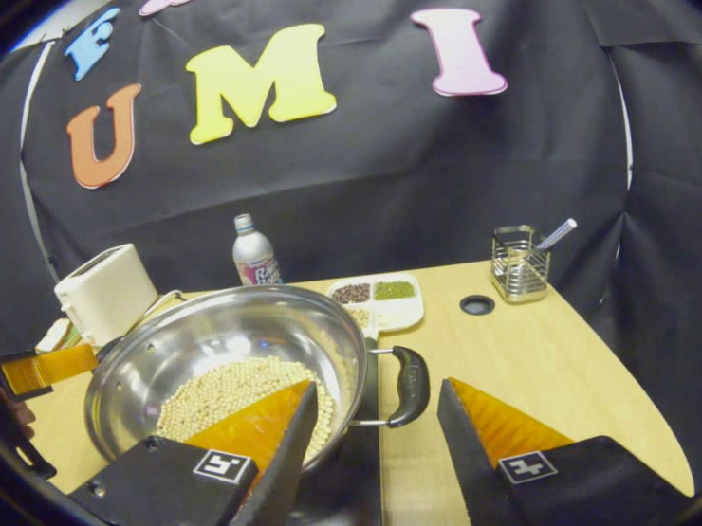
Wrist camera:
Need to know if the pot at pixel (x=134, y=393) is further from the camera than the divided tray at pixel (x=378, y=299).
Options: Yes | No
No
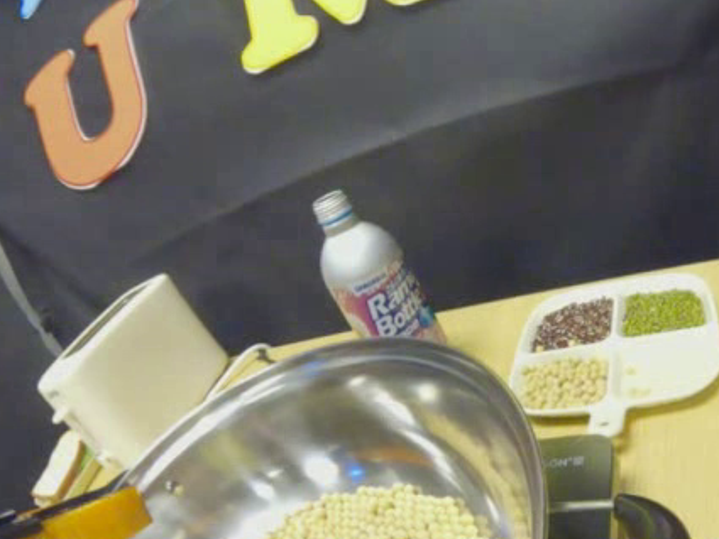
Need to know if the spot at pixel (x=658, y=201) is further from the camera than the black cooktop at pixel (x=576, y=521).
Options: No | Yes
Yes
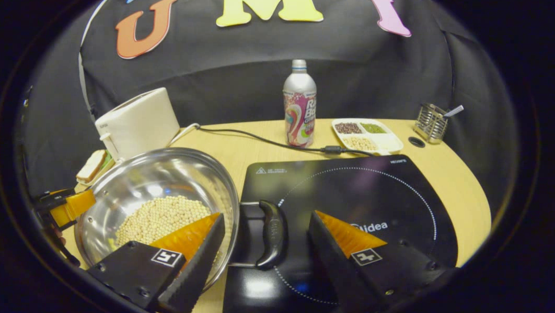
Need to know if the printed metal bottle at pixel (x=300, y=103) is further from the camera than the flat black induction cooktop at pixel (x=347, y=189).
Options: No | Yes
Yes
